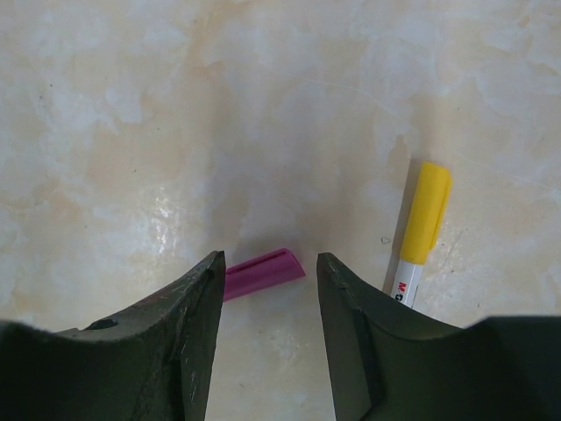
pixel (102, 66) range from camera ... 6.2 inches
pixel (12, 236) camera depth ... 6.8 inches
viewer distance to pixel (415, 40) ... 5.7 inches
